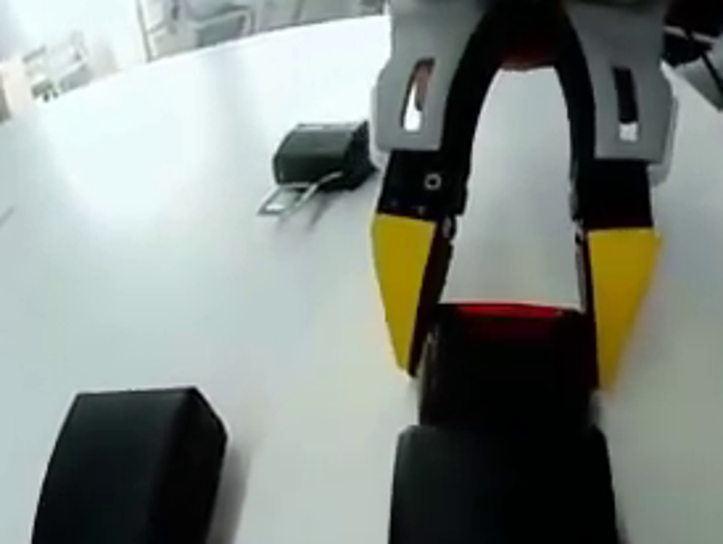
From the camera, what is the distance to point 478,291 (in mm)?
206

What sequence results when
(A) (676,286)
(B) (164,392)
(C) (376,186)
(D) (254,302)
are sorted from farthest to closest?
(C) (376,186) > (D) (254,302) > (A) (676,286) > (B) (164,392)

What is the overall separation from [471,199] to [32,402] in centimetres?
21.6

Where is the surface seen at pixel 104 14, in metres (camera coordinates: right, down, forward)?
(-1.927, -1.926, 3.454)

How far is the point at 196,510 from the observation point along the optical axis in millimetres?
139

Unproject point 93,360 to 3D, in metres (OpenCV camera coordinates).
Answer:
(-0.115, 0.030, 0.217)

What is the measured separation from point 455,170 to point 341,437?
90 mm

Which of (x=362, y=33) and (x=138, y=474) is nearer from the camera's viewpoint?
(x=138, y=474)

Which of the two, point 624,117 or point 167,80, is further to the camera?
point 167,80

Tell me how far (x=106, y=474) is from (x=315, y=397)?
72mm

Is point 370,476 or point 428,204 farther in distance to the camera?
point 428,204

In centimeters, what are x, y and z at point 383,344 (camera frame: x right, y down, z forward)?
(0.8, 2.5, 19.2)

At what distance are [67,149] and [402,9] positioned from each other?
0.424 metres

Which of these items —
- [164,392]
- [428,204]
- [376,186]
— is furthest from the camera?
[376,186]

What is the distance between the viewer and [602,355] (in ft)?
0.507

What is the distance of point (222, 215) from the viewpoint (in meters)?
0.290

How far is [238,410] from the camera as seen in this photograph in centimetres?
17.9

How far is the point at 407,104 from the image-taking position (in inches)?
7.23

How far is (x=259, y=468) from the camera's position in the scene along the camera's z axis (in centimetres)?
15.9

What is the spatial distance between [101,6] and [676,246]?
4.299 meters

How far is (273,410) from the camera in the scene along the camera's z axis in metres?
0.176

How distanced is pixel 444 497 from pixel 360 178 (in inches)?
8.03

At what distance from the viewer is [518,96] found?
0.374 meters
